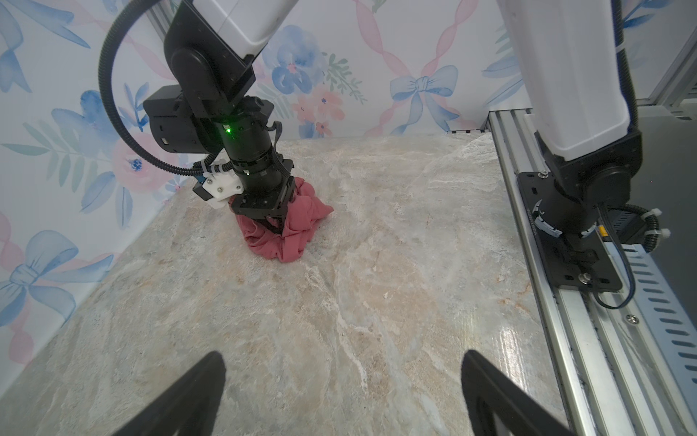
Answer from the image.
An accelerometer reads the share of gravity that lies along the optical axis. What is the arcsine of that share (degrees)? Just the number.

47

